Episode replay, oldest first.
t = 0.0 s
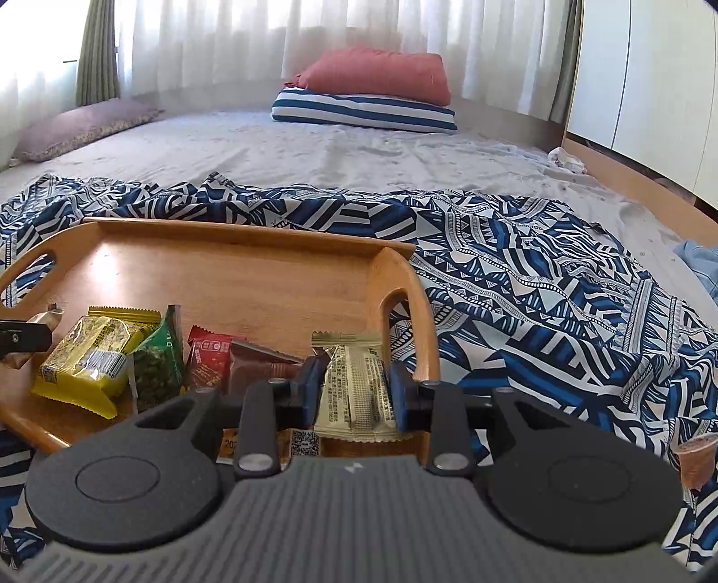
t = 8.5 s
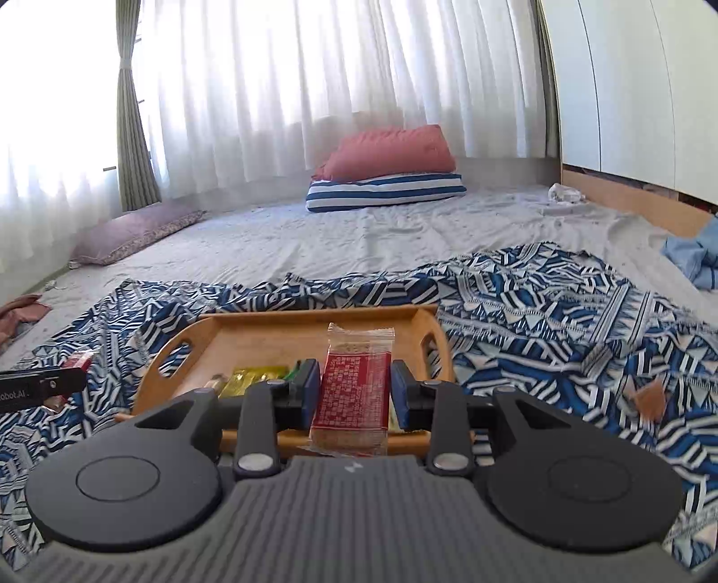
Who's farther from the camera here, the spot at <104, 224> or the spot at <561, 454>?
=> the spot at <104, 224>
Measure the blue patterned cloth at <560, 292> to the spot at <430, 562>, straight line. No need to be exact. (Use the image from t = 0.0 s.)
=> 32 cm
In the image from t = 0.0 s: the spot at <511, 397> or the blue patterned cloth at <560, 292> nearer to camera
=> the spot at <511, 397>
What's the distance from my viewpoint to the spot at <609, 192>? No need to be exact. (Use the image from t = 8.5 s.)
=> 100 cm
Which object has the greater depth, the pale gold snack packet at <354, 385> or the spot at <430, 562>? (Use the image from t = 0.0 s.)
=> the pale gold snack packet at <354, 385>
